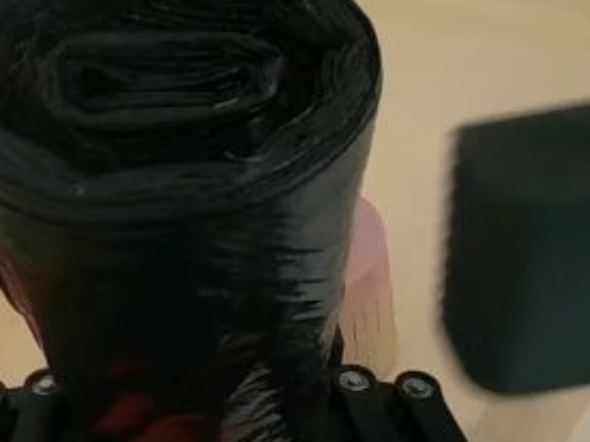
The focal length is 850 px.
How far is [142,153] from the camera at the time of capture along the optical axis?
0.295ft

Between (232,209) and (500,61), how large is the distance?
1.350 feet

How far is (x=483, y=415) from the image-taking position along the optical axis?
34.0cm

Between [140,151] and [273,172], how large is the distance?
0.015 meters

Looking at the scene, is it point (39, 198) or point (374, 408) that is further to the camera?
point (374, 408)

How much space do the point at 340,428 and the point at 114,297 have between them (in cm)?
6.9

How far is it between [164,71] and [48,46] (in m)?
0.014

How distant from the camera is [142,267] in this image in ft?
0.286

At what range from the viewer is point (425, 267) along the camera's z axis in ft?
1.277

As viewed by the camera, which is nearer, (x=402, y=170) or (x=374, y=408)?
(x=374, y=408)

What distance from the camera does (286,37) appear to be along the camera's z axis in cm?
10.1

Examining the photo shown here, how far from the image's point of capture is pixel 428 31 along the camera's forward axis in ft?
1.611

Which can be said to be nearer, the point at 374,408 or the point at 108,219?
the point at 108,219

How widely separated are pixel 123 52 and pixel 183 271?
0.092ft

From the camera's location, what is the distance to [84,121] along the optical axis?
0.090 meters

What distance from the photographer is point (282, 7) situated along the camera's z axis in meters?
0.102

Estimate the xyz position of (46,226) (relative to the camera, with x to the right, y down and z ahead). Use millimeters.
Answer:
(-25, 1, 82)

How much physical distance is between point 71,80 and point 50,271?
22 mm

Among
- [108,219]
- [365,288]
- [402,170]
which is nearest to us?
[108,219]

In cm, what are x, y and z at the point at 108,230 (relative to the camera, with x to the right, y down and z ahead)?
(-1.8, 0.1, 8.2)

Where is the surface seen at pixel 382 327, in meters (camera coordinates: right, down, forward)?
(0.032, 0.040, 0.323)

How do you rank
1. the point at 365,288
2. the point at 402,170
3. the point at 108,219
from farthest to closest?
the point at 402,170, the point at 365,288, the point at 108,219

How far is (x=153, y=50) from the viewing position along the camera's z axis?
0.322 feet
